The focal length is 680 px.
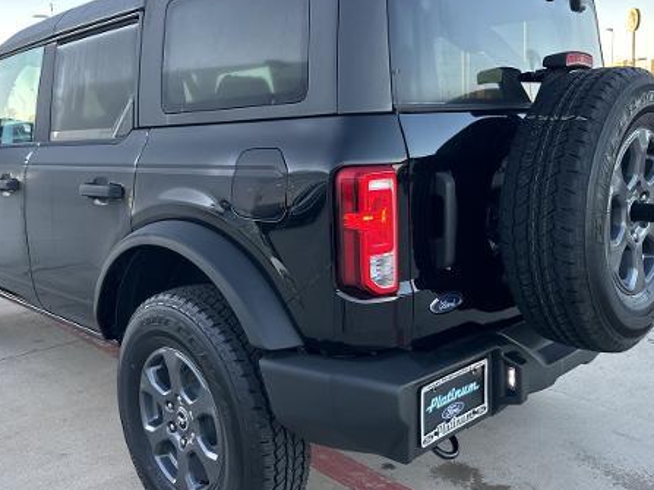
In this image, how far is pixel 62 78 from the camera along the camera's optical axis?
321cm

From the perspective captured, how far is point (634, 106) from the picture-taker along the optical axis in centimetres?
211

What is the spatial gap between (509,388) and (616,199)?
691 millimetres

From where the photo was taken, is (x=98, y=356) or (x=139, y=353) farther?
(x=98, y=356)

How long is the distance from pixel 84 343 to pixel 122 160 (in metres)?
2.34

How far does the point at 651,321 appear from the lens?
7.56 feet

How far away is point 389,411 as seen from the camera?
1869 mm

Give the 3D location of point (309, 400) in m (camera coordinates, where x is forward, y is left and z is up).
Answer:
(1.98, 0.05, -0.45)

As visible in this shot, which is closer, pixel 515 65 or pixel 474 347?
pixel 474 347

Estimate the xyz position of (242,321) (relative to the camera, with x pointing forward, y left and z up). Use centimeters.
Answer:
(207, 26, -23)

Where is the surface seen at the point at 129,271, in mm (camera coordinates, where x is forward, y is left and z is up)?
(2741, 805, -107)

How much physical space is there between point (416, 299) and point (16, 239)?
234 cm

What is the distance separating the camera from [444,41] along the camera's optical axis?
7.30 ft

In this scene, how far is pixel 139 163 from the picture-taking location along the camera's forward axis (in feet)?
8.43

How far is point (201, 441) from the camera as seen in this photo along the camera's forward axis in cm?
234

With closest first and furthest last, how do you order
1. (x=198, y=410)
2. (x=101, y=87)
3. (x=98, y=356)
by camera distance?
1. (x=198, y=410)
2. (x=101, y=87)
3. (x=98, y=356)

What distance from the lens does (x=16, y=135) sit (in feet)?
11.7

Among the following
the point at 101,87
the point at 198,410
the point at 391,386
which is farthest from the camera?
the point at 101,87

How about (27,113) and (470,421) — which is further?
(27,113)

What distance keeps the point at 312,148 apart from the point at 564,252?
2.54ft

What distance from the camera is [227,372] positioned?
83.0 inches

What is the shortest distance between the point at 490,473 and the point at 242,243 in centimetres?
149
